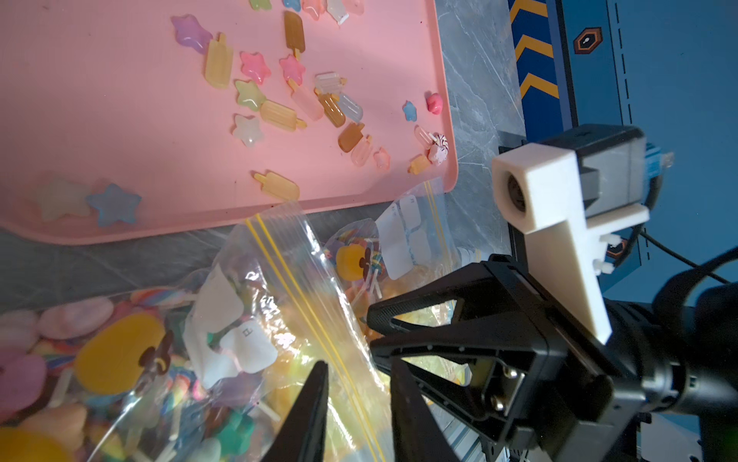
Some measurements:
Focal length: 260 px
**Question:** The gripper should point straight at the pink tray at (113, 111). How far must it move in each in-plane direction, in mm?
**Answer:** 135 to the left, 77 up

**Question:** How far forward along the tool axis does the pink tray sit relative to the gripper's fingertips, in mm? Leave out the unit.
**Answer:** 90

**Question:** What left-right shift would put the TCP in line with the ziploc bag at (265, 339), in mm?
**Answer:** 46 to the left

